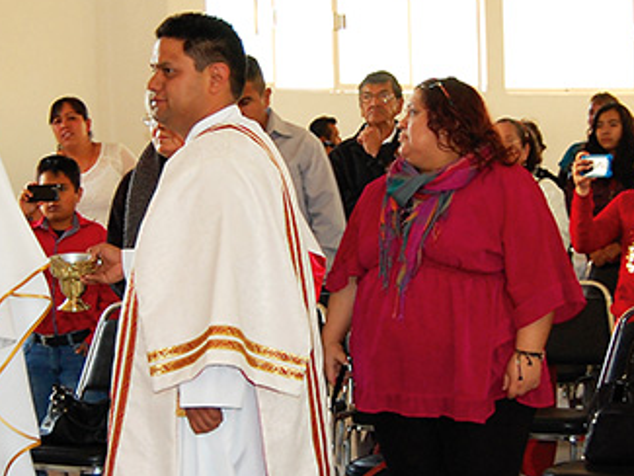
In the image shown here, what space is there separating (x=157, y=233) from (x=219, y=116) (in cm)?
34

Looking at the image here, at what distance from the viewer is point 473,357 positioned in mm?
3943

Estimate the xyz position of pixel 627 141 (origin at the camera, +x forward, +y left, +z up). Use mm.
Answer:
(7303, -1518, 473)

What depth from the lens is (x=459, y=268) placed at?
402 centimetres

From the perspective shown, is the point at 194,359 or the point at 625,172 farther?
the point at 625,172

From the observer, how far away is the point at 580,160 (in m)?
6.03

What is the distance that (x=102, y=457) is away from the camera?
5046 mm

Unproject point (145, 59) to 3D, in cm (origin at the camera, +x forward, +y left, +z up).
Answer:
(962, 112, 117)

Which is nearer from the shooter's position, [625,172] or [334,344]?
[334,344]

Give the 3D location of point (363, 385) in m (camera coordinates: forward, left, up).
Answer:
(4.11, -0.13, -0.41)

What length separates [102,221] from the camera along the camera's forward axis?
760cm

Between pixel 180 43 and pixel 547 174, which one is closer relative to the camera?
pixel 180 43

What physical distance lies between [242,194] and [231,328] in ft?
1.04

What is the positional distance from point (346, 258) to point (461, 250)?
40cm

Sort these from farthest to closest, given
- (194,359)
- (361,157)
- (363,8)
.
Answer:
(363,8) → (361,157) → (194,359)

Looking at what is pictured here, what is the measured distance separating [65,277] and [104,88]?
15.2ft

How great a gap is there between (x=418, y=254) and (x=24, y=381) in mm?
1114

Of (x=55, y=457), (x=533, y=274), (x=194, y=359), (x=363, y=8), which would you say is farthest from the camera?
(x=363, y=8)

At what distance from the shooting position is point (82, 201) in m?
7.54

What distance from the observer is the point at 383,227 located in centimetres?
412

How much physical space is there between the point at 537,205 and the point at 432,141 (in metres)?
0.34

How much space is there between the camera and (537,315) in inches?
156

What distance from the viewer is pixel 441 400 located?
3.99 m
